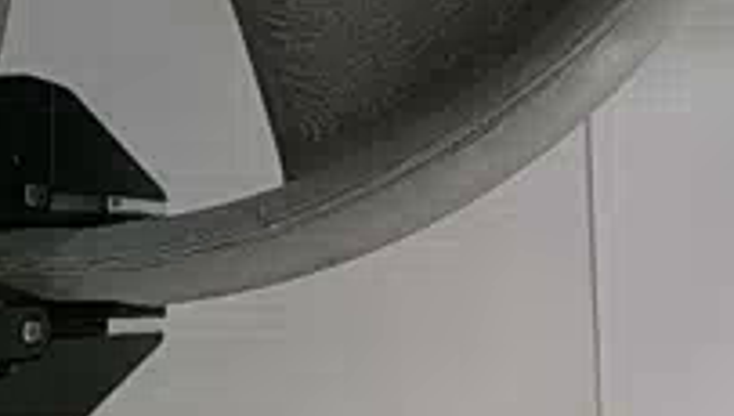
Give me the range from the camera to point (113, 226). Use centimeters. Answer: Approximately 13.8 cm.
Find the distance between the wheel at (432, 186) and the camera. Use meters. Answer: Somewhere near 0.128 m.
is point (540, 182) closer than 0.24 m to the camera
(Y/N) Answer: N
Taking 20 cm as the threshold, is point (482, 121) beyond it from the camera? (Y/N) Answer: N
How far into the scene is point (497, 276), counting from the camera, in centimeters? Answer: Roughly 43.0 cm.
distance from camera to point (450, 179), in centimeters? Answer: That's 12.8 cm.
